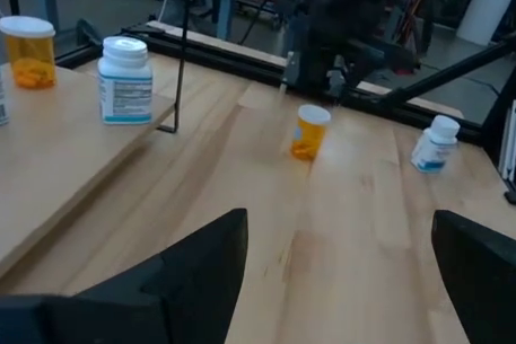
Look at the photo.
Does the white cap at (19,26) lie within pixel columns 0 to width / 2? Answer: yes
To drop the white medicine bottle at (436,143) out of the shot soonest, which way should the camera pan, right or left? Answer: left
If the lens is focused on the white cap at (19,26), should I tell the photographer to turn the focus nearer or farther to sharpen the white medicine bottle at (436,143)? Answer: farther
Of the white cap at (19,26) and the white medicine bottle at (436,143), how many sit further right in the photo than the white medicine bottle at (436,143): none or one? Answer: none
